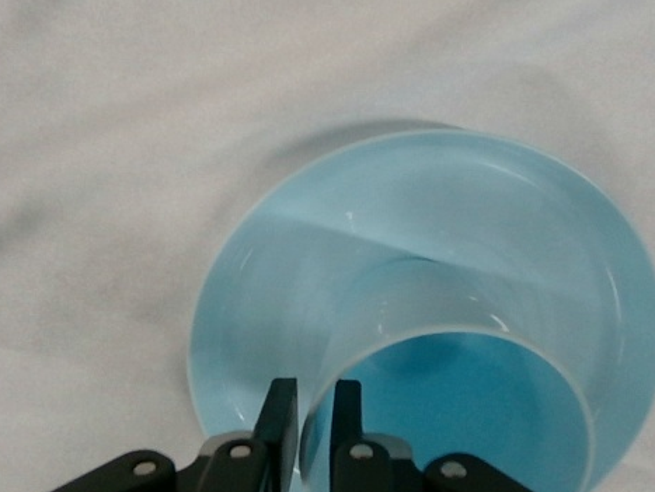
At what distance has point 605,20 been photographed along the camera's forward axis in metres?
0.188

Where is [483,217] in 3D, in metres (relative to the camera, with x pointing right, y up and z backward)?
(0.060, 0.011, -0.208)

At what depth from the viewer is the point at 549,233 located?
0.686 ft

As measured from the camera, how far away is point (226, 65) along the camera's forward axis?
19.5 centimetres

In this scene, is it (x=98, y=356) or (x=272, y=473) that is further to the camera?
(x=98, y=356)

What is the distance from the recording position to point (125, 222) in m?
0.214

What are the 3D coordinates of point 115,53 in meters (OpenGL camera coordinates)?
(-0.076, 0.069, -0.194)

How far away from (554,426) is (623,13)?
14.6cm

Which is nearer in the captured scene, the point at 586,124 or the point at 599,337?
the point at 586,124

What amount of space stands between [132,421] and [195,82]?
0.486 ft

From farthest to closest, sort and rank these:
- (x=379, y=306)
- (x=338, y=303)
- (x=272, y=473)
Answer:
(x=338, y=303), (x=379, y=306), (x=272, y=473)

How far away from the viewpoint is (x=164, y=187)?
209 millimetres

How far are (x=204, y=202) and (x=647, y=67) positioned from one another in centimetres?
17.3

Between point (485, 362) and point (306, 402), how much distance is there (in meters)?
0.075

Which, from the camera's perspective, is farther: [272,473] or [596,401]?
[596,401]

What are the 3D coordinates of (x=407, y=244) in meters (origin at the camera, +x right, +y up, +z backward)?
(0.031, 0.001, -0.211)

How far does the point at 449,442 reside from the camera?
0.197 m

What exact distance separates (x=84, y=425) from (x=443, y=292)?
167mm

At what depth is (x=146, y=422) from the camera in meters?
0.242

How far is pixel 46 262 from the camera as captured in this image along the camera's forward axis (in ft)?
0.720

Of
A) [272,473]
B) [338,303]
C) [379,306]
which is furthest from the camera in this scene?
[338,303]

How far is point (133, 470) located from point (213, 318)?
111 mm

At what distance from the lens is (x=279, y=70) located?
0.195m
